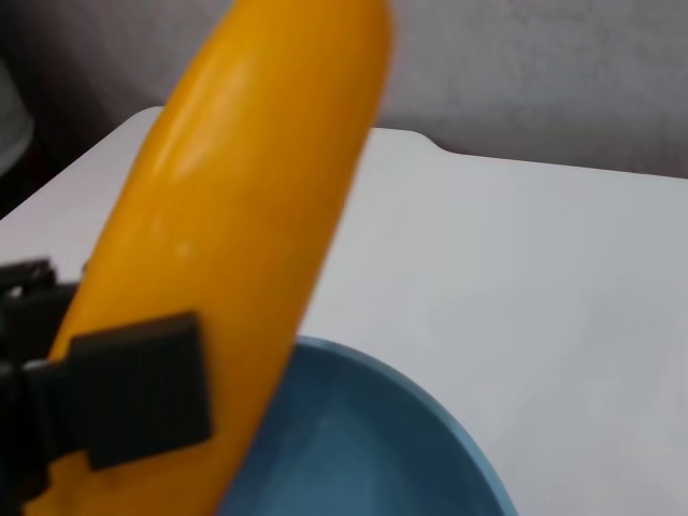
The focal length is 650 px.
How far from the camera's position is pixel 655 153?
49.0 centimetres

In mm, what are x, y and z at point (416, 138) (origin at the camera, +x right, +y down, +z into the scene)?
(60, -111, 594)

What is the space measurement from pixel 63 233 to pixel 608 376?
529mm

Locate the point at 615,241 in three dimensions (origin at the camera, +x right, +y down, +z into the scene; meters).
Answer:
(0.172, -0.012, 0.426)

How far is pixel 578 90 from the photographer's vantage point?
49.1cm

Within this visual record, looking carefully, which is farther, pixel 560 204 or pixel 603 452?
pixel 560 204

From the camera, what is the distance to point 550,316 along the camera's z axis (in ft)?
1.30

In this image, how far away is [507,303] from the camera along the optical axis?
1.353 ft

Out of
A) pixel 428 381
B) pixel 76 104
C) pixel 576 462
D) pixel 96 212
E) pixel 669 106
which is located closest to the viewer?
pixel 576 462

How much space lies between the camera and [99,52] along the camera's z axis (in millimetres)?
822

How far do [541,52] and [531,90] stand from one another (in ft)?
0.11

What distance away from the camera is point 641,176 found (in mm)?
465

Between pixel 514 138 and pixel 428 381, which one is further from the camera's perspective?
pixel 514 138

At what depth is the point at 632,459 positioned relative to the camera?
0.32 meters

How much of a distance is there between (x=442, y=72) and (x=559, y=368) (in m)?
0.28

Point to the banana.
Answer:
(238, 238)

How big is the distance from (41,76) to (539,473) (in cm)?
90.7

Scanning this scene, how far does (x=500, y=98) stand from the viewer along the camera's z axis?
53.3cm
